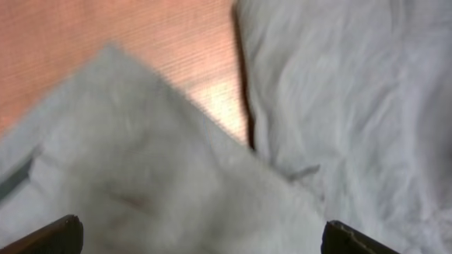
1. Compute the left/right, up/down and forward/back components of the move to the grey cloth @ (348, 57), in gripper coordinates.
14.3 cm right, then 3.7 cm up, then 18.7 cm forward.
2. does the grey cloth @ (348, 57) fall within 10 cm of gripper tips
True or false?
False.
